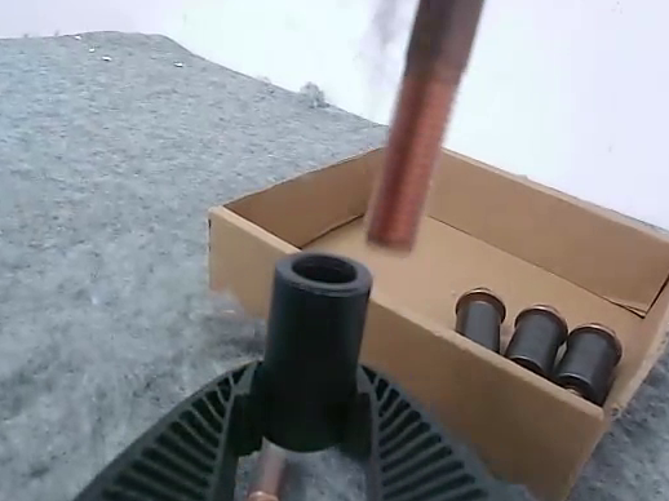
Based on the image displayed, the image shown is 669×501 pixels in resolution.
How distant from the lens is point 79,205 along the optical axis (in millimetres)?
294

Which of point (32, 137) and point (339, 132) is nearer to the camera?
point (32, 137)

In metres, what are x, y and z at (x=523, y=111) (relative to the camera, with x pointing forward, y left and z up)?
(0.427, -0.138, 0.101)

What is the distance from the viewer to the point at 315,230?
287mm

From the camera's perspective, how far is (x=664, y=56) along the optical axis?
364 mm

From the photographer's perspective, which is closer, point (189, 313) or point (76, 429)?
point (76, 429)

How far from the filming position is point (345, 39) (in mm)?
502

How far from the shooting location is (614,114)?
391mm

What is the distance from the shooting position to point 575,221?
28.5 centimetres

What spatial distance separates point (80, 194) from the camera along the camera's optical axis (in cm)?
30.5

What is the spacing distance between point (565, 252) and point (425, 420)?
217mm

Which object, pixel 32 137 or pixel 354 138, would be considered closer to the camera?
pixel 32 137

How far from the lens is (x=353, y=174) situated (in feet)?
0.966

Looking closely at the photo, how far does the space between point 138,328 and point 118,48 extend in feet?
1.579

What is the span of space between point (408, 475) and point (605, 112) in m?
0.371

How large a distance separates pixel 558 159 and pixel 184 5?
16.28 inches

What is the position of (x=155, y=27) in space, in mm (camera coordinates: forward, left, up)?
(645, 196, 244)

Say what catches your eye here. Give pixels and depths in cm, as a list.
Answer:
- upright black sleeve (317, 341): 10.8 cm
- box (430, 349): 17.7 cm
